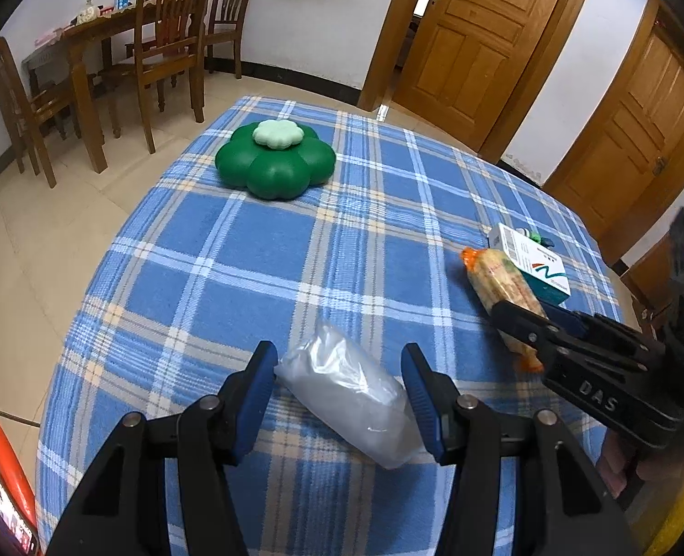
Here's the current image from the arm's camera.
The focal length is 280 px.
(1) Does pixel (x=533, y=335) sit beyond the 5.6 cm mark from the camera? Format: JSON
Solution: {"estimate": true}
(2) Next: pixel (x=462, y=118) or pixel (x=221, y=418), which is closer to the camera? Format: JSON
Solution: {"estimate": "pixel (x=221, y=418)"}
(3) how far apart pixel (x=319, y=306) and pixel (x=462, y=118)
(Unit: cm) Format: JSON
Solution: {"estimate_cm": 201.4}
